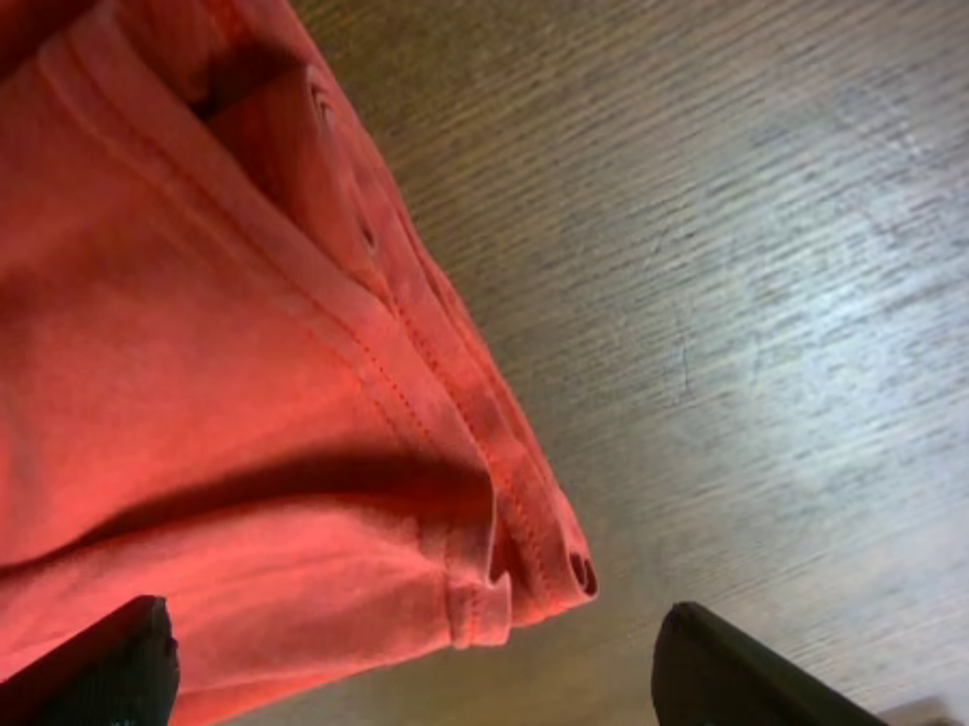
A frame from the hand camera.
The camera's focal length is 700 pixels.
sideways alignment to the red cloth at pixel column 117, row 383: Left by 6.7 centimeters.
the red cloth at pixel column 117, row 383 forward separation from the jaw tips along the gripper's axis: 6.9 centimeters.
